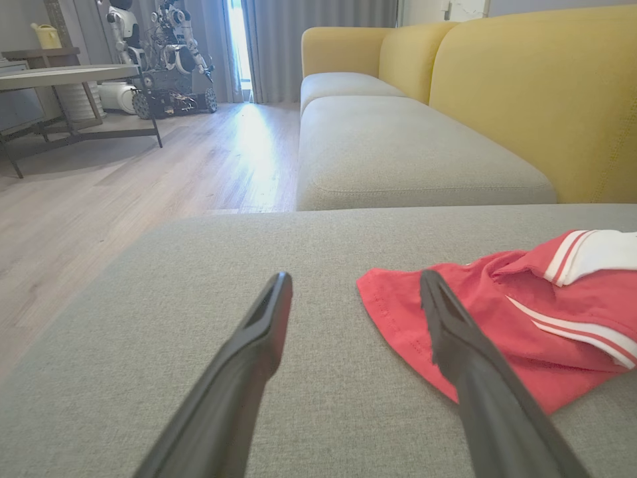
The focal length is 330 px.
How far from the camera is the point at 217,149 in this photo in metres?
2.093

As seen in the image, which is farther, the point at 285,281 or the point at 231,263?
the point at 231,263

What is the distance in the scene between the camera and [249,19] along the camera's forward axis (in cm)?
328.6

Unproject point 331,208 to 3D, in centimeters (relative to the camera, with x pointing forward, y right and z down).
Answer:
(64.8, 2.7, -6.0)

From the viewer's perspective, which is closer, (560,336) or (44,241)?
(560,336)

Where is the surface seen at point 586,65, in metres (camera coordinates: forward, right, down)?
(0.616, 0.560, -0.367)

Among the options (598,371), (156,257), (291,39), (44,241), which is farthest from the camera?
(291,39)

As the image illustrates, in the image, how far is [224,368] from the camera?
7.0cm

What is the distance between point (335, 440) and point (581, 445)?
0.156 m

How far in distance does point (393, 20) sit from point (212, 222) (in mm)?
3675

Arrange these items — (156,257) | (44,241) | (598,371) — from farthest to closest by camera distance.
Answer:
(44,241)
(156,257)
(598,371)

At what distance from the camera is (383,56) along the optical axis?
2.480 meters

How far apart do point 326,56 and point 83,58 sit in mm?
2315

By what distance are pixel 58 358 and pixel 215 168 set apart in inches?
63.42

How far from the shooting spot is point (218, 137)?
92.55 inches

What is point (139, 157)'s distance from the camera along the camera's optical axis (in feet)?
6.603

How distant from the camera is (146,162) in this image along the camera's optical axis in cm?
192.3

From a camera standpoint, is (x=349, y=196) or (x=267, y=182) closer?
(x=349, y=196)

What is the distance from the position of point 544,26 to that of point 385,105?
606 mm

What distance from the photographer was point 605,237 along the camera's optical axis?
264mm

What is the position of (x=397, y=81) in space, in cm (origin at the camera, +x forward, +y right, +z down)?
(205.3, 50.6, -100.7)

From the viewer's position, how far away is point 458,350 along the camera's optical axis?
0.241ft

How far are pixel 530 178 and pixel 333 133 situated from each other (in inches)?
20.47
